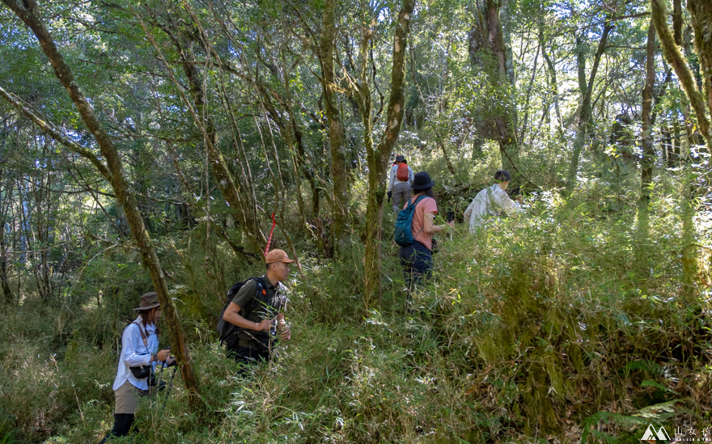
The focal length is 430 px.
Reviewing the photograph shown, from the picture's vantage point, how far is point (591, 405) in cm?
287

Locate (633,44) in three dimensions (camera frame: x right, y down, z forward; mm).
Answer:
(10716, -6862, 16642)

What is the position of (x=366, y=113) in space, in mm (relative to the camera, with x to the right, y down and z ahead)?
(111, -1107, 4409)

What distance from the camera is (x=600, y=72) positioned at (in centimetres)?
2180

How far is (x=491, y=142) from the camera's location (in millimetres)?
9453

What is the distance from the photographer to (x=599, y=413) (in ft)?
8.83

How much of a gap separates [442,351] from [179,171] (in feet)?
14.2

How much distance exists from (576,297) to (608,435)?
2.74 feet

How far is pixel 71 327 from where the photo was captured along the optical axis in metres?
8.60

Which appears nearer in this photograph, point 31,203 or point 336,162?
point 336,162

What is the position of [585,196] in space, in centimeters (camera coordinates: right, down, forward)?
(246, -28, 462)

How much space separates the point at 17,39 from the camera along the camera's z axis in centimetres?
909

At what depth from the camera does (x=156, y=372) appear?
15.2 feet

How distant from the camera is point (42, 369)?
6.14 metres

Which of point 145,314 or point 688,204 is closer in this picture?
point 688,204

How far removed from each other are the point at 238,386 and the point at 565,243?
292cm

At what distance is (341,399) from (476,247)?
1648 mm

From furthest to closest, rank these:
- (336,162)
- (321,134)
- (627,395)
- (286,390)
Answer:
(321,134) > (336,162) > (286,390) > (627,395)

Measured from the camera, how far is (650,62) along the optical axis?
6.94 meters

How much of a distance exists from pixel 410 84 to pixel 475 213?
13923mm

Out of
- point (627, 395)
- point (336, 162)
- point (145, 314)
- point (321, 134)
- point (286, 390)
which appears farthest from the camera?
point (321, 134)

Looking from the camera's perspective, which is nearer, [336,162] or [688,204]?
[688,204]

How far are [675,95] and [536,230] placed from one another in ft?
14.6
